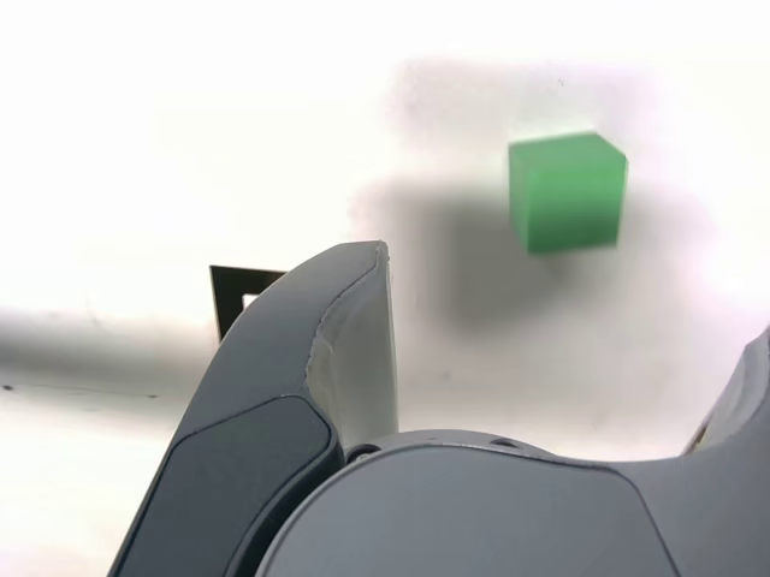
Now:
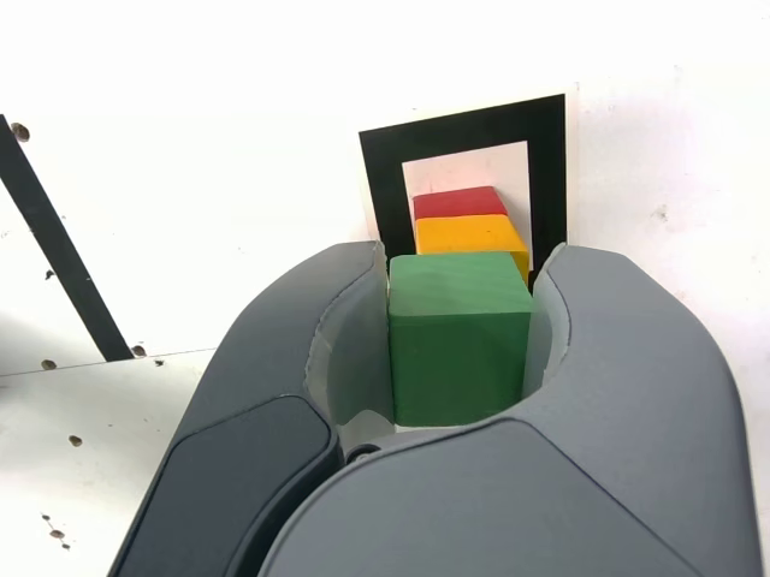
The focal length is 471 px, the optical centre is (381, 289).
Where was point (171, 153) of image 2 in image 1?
[35, 237]
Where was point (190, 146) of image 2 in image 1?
[54, 236]
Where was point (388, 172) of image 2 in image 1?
[228, 298]
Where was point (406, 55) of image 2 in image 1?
[253, 222]
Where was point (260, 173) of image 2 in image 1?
[117, 272]
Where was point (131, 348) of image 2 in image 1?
out of view
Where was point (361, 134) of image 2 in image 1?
[209, 266]
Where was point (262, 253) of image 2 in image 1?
[113, 329]
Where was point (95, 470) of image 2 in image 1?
out of view
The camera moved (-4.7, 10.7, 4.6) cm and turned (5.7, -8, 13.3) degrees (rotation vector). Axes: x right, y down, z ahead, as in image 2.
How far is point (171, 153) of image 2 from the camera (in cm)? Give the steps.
Match in image 1: (35, 237)
Lens distortion: small
With the camera's turn undone = (35, 237) rotated by (-5.7, 8, -13.3) degrees = (129, 353)
Parallax in y = 353 - 153 = 200 px
Pixels from centre = 353 - 289 = 64 px
Depth = (focal length × move down - pixels from centre × move ahead) / parallax = (471 × 10.7 - 64 × 4.6) / 200 = (5039.7 - 294.4) / 200 = 4745.3 / 200 = 23.7 cm
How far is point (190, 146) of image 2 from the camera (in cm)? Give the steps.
Match in image 1: (54, 236)
Lens distortion: small
With the camera's turn undone = (54, 236) rotated by (-5.7, 8, -13.3) degrees = (145, 348)
Parallax in y = 348 - 146 = 202 px
Pixels from centre = 348 - 289 = 59 px
Depth = (focal length × move down - pixels from centre × move ahead) / parallax = (471 × 10.7 - 59 × 4.6) / 202 = (5039.7 - 271.4) / 202 = 4768.3 / 202 = 23.6 cm
